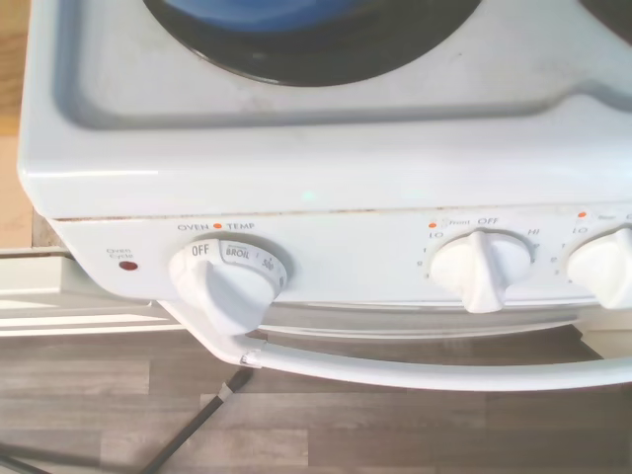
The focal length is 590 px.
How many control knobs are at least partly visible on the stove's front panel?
Three
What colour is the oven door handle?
White
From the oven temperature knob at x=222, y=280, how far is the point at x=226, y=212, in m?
0.035 m
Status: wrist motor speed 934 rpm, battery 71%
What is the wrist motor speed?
934 rpm
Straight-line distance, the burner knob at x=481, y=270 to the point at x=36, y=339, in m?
Around 1.128 m.
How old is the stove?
Can't tell from the photo
